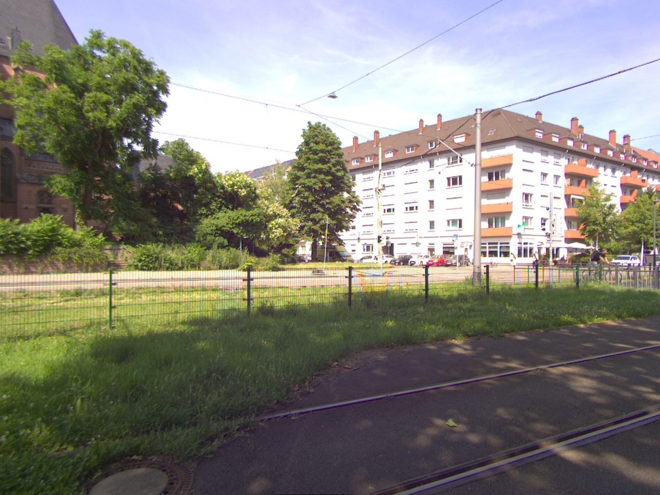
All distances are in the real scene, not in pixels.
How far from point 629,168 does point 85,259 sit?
256 ft

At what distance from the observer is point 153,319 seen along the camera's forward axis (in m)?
7.73

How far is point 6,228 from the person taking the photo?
2278cm

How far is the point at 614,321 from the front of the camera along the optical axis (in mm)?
8682

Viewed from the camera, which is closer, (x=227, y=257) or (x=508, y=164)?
(x=227, y=257)

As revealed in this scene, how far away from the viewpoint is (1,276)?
20.9 m

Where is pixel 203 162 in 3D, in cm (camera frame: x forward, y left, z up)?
(3394, 1069, 688)

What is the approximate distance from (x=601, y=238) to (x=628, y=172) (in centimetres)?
3203

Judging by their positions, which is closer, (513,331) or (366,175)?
(513,331)

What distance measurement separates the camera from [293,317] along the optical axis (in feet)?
27.2

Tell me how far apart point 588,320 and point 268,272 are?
21481mm

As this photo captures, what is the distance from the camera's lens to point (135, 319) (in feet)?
25.6

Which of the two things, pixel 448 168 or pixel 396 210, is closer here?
pixel 448 168

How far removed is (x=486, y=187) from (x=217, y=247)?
36318 millimetres

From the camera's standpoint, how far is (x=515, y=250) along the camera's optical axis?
5163cm

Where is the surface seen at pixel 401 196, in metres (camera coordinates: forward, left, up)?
(62.88, -10.95, 7.51)

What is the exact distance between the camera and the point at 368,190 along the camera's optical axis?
67.6m

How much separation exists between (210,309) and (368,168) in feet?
200

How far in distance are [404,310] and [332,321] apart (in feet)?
6.81

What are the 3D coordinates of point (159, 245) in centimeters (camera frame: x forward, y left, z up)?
(3147, 1341, 14)

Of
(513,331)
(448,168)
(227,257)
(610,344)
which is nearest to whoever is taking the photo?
(610,344)

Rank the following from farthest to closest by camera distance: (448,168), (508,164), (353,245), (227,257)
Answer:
1. (353,245)
2. (448,168)
3. (508,164)
4. (227,257)

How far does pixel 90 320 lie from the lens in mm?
7883
